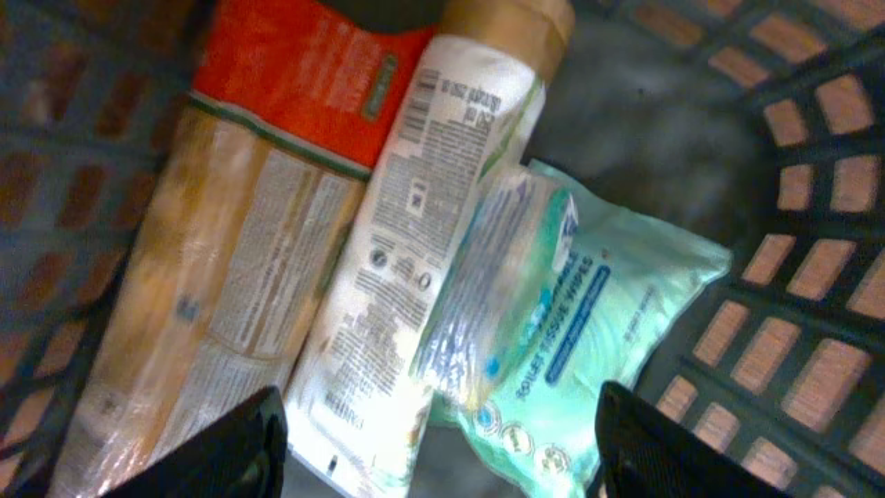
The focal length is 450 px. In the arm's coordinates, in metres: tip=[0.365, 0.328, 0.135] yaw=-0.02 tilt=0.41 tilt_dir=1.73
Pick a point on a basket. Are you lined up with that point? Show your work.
Basket: pixel (764, 375)
Where the gripper would land: (455, 333)
Error right in the picture ~ 0.105 m
Error up in the picture ~ -0.011 m
Picture right, in the arm's axes = (cos(yaw), sin(yaw)) = (cos(-0.02), sin(-0.02)) = (1.000, -0.020)
Picture up, in the arm's axes = (-sin(yaw), cos(yaw)) = (0.020, 1.000)
Move = error right * picture right + error up * picture up = 0.105 * (1.000, -0.020) + (-0.011) * (0.020, 1.000) = (0.105, -0.013) m
New position = tip + move = (0.365, 0.328) + (0.105, -0.013) = (0.470, 0.315) m
Distance to move = sqrt(0.105**2 + (-0.013)**2) = 0.106 m
Lined up (within 0.02 m)? 0.106 >= 0.02, so no
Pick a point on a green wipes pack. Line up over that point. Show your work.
Green wipes pack: pixel (640, 267)
Where the gripper would land: (455, 333)
Error right in the picture ~ 0.069 m
Error up in the picture ~ 0.023 m
Picture right, in the arm's axes = (cos(yaw), sin(yaw)) = (cos(-0.02), sin(-0.02)) = (1.000, -0.020)
Picture up, in the arm's axes = (-sin(yaw), cos(yaw)) = (0.020, 1.000)
Move = error right * picture right + error up * picture up = 0.069 * (1.000, -0.020) + 0.023 * (0.020, 1.000) = (0.069, 0.022) m
New position = tip + move = (0.365, 0.328) + (0.069, 0.022) = (0.434, 0.350) m
Distance to move = sqrt(0.069**2 + 0.022**2) = 0.072 m
Lined up to begin with (within 0.02 m)? 0.072 >= 0.02, so no
